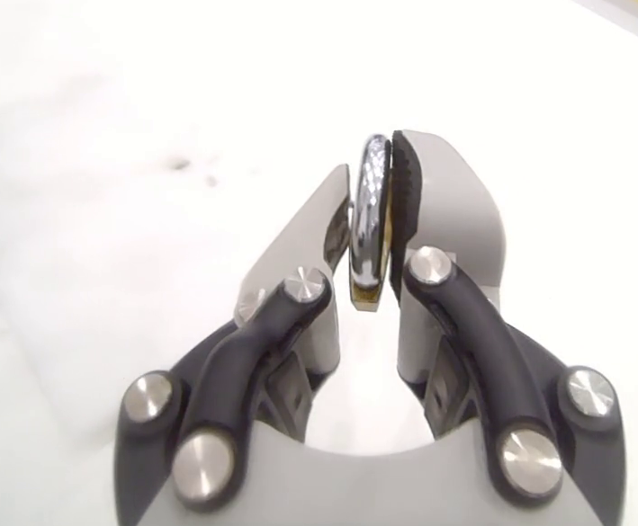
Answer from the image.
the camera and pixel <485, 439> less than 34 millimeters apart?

No

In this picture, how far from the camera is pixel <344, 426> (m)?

0.213 meters

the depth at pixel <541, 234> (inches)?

10.2 inches

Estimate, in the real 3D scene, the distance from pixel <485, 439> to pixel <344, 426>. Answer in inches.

5.9 inches

